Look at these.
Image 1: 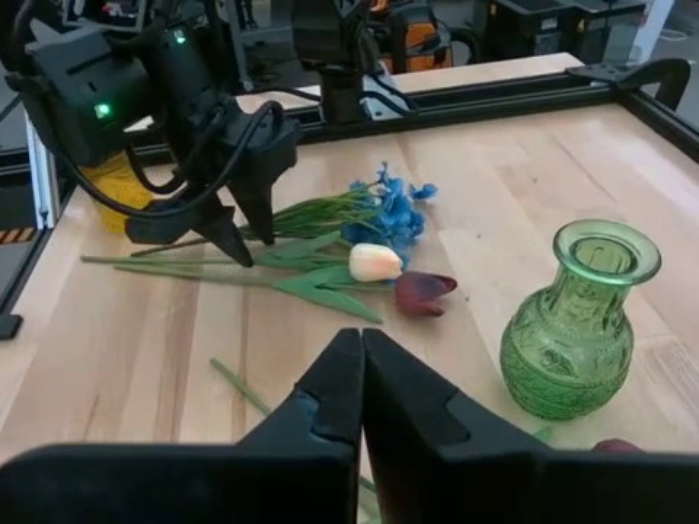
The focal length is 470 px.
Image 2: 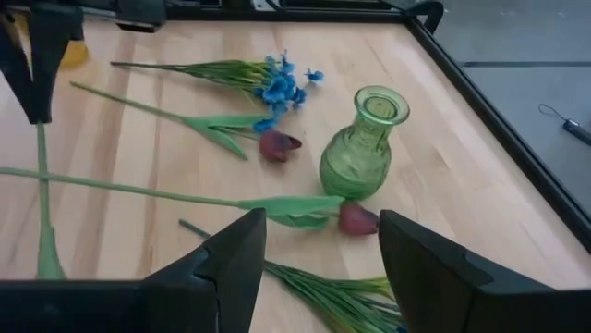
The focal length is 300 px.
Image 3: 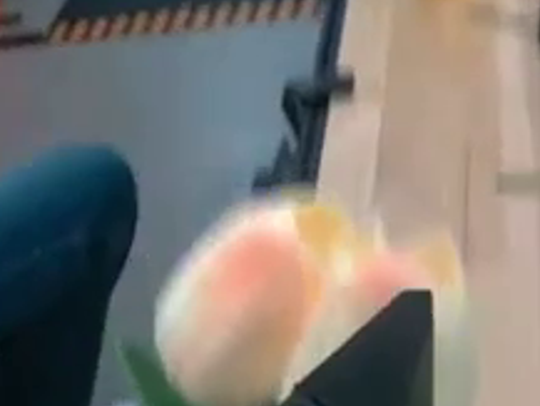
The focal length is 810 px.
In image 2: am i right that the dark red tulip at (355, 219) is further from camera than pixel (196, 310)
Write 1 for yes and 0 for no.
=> 1
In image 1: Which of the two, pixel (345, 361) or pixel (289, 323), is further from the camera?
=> pixel (289, 323)
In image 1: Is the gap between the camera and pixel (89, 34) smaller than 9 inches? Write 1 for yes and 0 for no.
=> 0
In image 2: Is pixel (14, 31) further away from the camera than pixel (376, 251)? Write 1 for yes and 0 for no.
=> 0
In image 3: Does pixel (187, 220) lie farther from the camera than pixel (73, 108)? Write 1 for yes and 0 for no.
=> 0
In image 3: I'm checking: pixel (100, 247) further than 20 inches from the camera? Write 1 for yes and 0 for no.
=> 1
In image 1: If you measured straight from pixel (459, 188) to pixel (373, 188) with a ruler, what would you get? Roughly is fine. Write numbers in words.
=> four inches
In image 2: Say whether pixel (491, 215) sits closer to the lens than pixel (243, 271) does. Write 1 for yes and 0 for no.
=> 0
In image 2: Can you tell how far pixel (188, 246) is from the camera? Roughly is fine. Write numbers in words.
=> twelve inches
